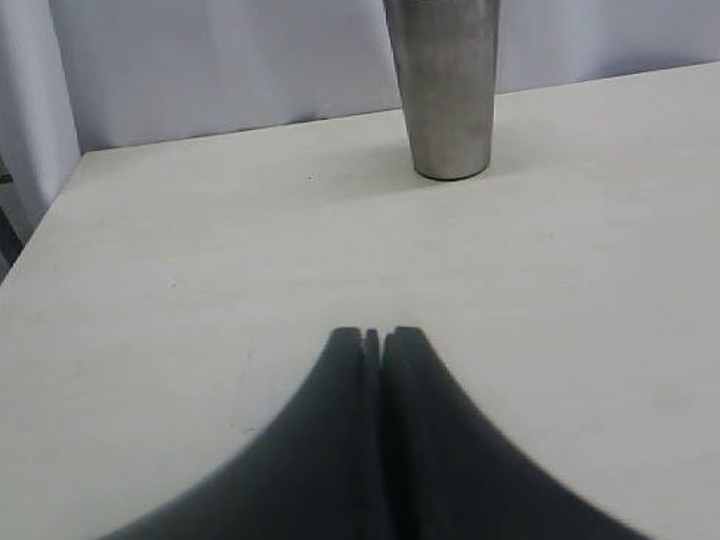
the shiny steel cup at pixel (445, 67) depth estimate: 0.490 meters.
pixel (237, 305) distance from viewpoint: 0.459 meters.
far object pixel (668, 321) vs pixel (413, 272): Pixel (413, 272).
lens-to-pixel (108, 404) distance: 0.405 meters.
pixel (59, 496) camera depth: 0.360 meters.
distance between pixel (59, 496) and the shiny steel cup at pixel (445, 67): 0.342 meters.
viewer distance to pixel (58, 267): 0.530 meters.
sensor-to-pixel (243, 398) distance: 0.391 meters.
